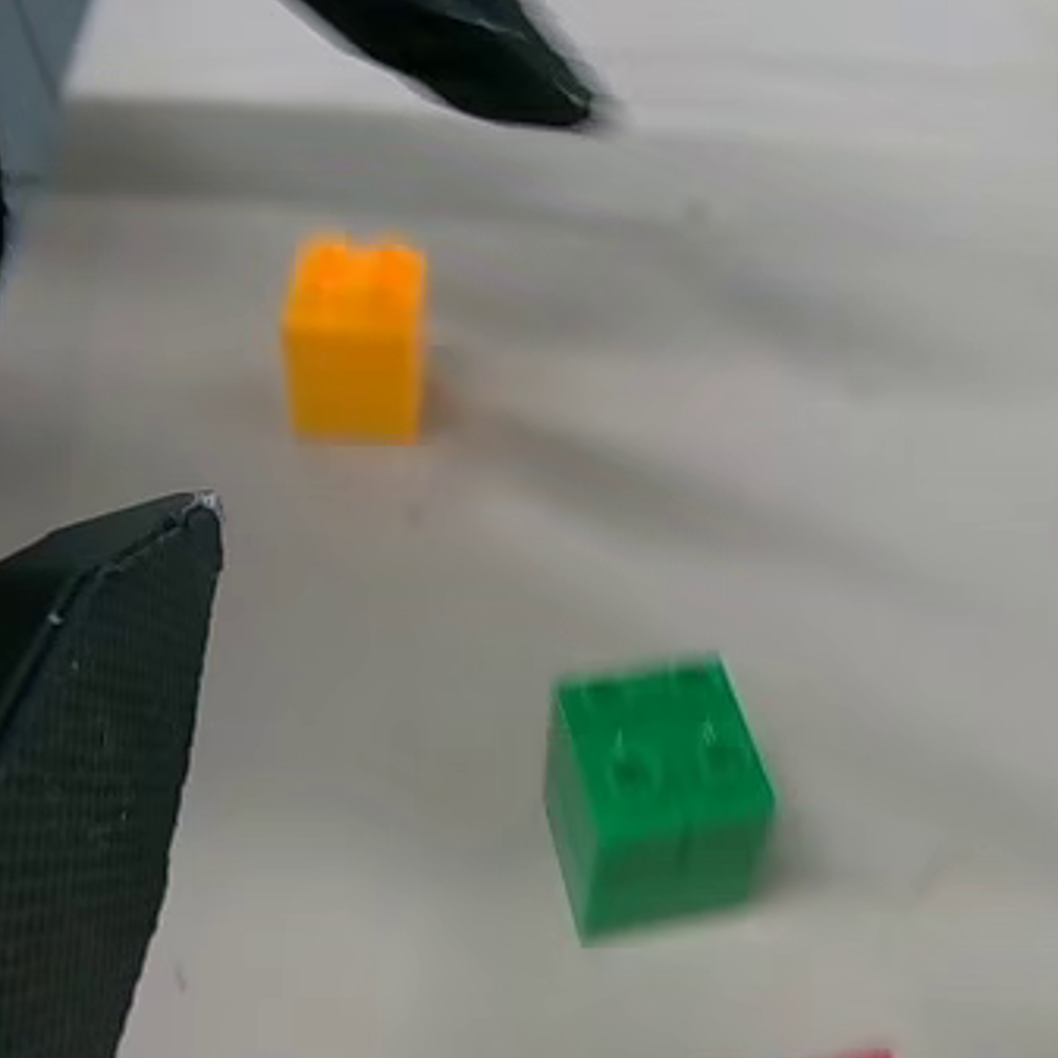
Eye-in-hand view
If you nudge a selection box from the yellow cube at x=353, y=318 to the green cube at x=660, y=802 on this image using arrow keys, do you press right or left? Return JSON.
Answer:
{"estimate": "right"}
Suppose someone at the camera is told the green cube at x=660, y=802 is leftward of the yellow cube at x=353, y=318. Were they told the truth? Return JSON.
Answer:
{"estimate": "no"}
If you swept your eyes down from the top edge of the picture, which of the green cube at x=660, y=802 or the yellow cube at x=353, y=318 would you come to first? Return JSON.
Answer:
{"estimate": "the yellow cube"}
